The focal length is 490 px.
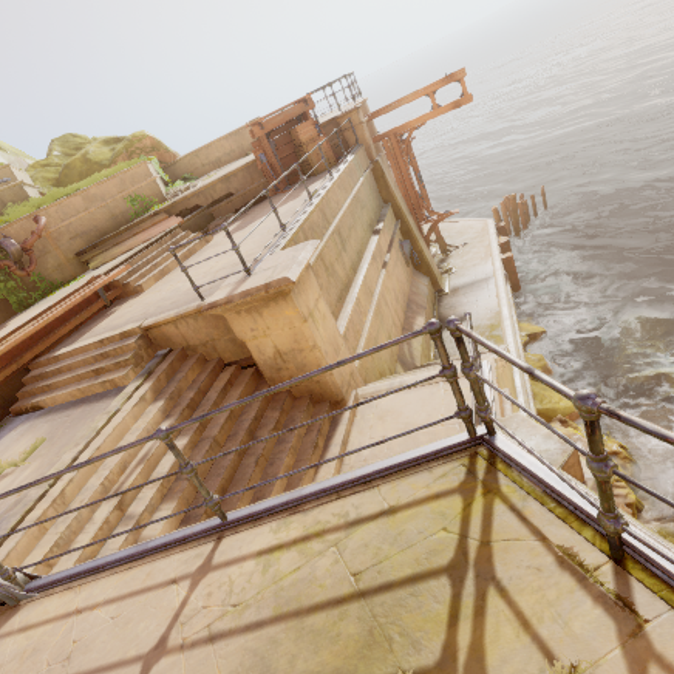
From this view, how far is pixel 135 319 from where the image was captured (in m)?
9.14

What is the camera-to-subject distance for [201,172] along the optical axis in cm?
2039

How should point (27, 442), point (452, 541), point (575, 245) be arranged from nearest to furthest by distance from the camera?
1. point (452, 541)
2. point (27, 442)
3. point (575, 245)

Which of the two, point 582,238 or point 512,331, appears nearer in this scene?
point 512,331

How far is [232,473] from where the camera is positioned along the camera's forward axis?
21.4ft

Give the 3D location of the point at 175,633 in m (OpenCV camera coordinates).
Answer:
(-1.08, 1.97, 3.15)

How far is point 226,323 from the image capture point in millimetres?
8112

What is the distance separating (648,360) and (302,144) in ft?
38.4

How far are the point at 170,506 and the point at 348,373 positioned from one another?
12.1ft

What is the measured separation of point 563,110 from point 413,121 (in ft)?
122

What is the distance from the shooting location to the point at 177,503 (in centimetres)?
584

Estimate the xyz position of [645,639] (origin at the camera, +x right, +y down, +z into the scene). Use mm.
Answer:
(1330, 1313, 2179)

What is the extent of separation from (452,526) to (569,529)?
651 mm

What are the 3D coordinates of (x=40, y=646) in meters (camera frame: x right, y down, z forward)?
(-2.24, 2.34, 3.50)

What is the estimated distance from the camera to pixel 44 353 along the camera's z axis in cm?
976

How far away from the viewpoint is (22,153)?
79.6 ft

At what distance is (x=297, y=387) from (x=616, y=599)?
5.93 m

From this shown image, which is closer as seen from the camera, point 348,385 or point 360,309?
point 348,385

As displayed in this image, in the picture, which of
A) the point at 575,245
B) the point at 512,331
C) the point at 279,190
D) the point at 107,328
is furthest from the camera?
the point at 575,245

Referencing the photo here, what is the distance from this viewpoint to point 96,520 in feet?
18.3

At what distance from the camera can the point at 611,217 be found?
24199 millimetres

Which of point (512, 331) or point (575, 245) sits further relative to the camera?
point (575, 245)

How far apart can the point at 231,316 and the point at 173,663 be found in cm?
515
